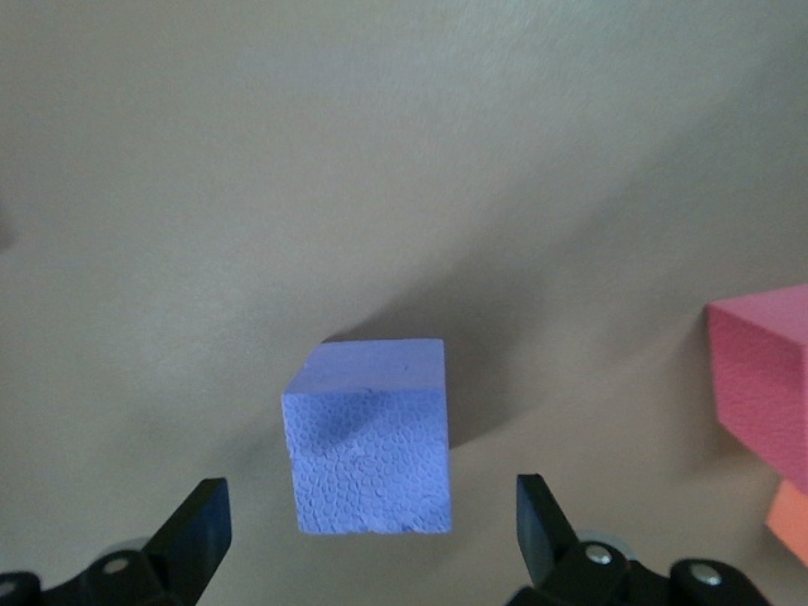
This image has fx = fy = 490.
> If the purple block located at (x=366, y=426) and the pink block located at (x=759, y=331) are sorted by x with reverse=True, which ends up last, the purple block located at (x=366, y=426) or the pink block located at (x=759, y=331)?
the purple block
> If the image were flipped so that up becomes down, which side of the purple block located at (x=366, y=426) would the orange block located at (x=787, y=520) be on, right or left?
right
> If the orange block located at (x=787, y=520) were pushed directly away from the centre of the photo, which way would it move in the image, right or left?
right
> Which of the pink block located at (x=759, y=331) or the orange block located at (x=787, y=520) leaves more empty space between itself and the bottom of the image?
the pink block
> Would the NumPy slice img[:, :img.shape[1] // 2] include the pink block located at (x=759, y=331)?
no
